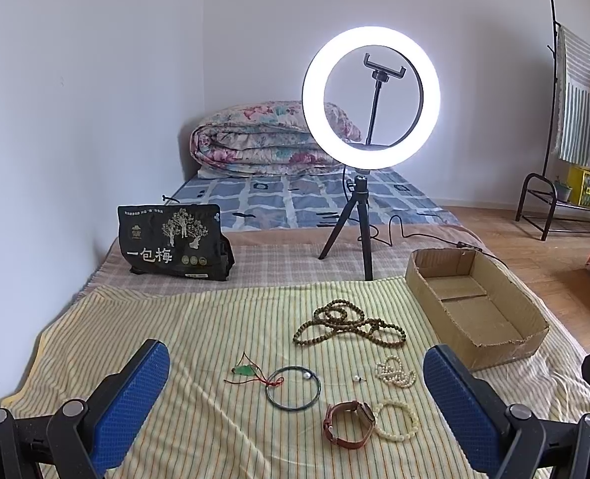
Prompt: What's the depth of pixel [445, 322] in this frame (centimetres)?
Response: It's about 39.7 cm away.

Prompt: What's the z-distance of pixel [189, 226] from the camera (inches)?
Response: About 21.6 in from the camera.

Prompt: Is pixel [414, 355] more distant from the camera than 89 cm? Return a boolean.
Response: False

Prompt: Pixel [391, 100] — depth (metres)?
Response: 1.683 m or so.

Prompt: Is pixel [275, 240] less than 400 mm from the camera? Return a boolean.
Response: False

